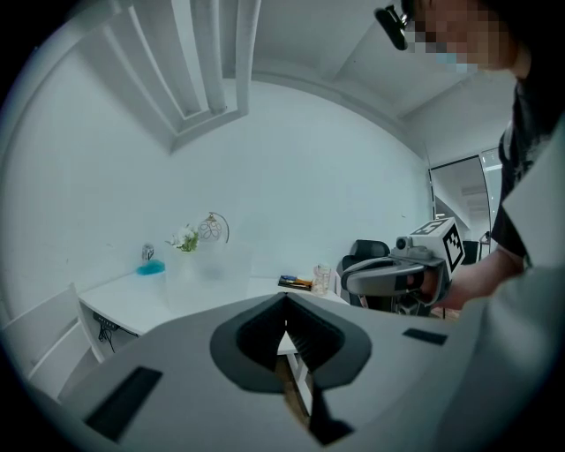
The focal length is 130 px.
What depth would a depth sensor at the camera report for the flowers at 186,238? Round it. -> 47 centimetres
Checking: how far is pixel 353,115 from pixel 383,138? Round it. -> 46 centimetres
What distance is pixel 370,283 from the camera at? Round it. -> 13 centimetres
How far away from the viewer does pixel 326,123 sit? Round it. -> 101 centimetres
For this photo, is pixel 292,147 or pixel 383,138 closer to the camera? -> Pixel 292,147
